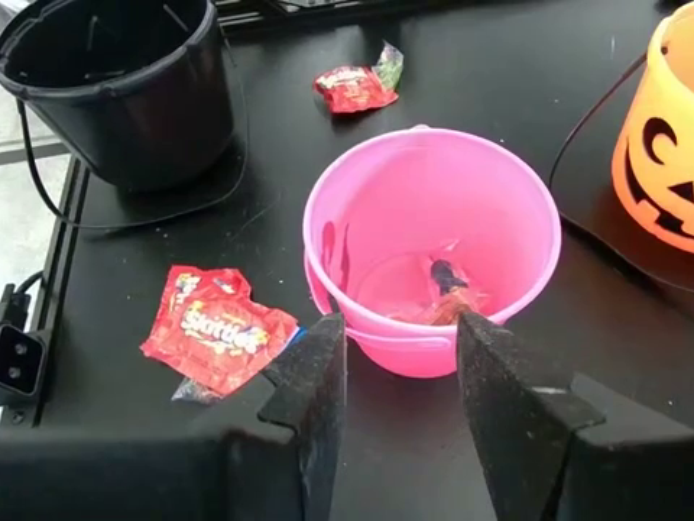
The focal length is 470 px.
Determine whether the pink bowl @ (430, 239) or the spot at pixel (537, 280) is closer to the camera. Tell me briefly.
Should be the spot at pixel (537, 280).
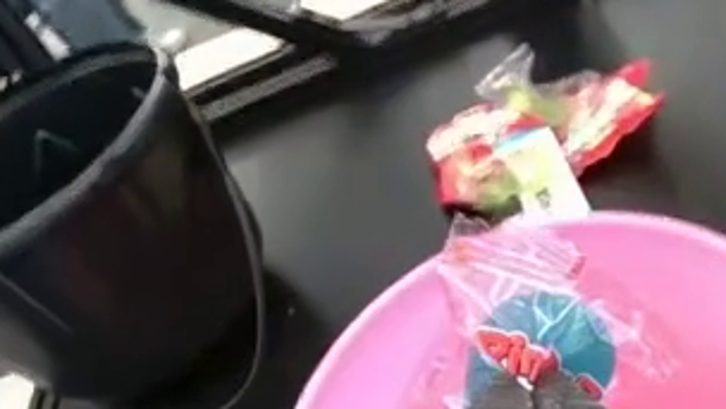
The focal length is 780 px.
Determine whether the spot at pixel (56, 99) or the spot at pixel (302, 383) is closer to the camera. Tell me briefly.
Should be the spot at pixel (302, 383).
